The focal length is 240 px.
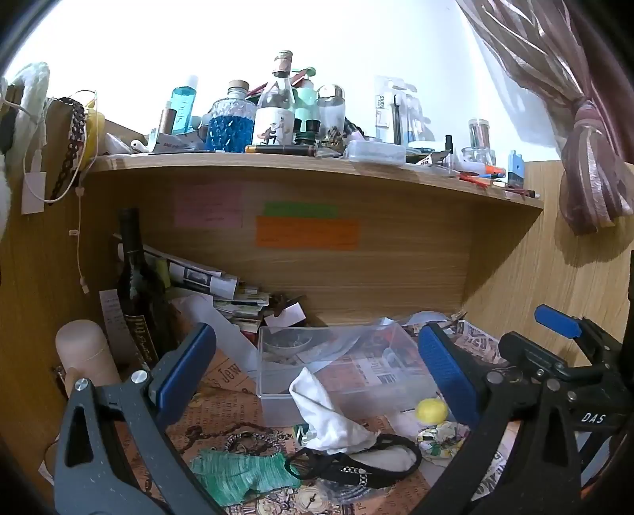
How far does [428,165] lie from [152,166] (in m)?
0.338

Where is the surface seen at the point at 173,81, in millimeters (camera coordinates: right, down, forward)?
(-330, -405, 380)

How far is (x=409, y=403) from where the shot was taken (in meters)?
0.298

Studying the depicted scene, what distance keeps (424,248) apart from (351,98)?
1.239ft

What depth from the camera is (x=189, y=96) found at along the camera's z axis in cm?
29.5

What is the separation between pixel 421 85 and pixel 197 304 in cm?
67.3

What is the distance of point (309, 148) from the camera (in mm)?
242

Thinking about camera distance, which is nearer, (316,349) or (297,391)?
(297,391)

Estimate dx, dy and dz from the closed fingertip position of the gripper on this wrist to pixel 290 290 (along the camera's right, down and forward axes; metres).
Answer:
(-0.055, 0.037, 0.377)

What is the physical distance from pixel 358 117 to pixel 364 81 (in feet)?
0.326

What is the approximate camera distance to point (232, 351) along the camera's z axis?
361mm

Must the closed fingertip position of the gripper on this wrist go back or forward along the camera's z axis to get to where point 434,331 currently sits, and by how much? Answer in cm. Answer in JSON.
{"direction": "back", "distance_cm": 3.5}

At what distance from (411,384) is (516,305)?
319 millimetres

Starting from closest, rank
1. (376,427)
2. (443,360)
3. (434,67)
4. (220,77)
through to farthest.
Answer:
(443,360), (376,427), (220,77), (434,67)

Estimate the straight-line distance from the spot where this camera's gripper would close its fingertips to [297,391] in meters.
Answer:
0.145

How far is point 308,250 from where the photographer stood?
19.44 inches

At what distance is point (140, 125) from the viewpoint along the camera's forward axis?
1.280ft

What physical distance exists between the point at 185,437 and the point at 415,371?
36.4 centimetres

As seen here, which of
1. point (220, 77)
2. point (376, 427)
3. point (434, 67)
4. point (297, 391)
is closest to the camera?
point (297, 391)

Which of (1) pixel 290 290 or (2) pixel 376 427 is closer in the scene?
(2) pixel 376 427

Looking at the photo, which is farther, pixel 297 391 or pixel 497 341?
pixel 497 341

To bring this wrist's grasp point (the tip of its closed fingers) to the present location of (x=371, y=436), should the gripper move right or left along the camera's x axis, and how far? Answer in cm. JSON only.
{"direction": "right", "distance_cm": 5.8}

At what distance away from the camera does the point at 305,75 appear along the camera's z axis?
357 mm

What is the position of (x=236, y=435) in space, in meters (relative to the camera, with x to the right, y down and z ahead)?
(-0.104, 0.233, 0.242)

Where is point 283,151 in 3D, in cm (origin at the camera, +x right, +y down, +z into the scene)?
(-3.5, -11.3, 24.3)

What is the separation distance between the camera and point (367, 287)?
1.737 feet

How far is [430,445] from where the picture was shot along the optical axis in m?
0.213
